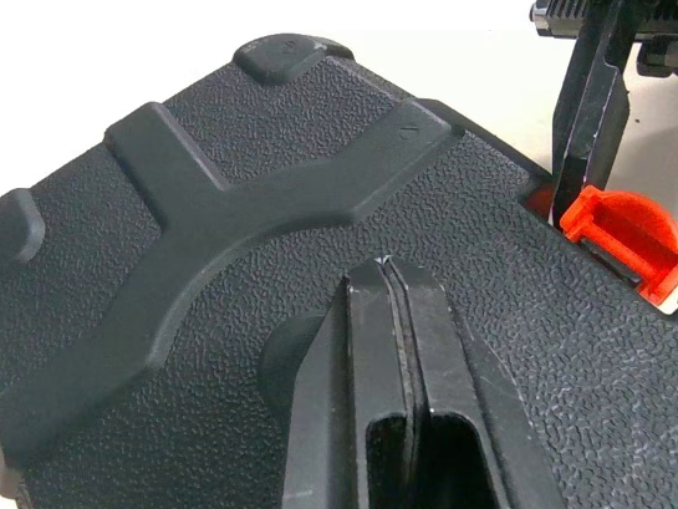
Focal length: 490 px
Q1. What distance separates pixel (589, 93) from the camera?
A1. Approx. 12.3 centimeters.

Q2. From where the camera is, is pixel (600, 56) the more distant one compared to pixel (123, 126)?
A2. No.

Q3. Estimate, in the real 3D scene, the distance from pixel (589, 93) to pixel (600, 56).
A3. Approx. 1.0 centimeters.

Q4. dist pixel (353, 357) to pixel (4, 472)?
A4. Approx. 9.9 centimeters.

